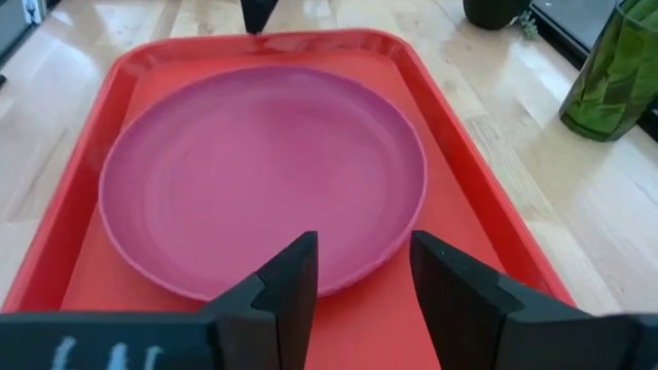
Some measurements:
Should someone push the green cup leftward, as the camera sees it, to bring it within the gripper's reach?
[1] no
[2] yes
[2] yes
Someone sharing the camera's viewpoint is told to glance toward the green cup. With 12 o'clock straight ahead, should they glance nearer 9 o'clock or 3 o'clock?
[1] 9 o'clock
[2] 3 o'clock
[2] 3 o'clock
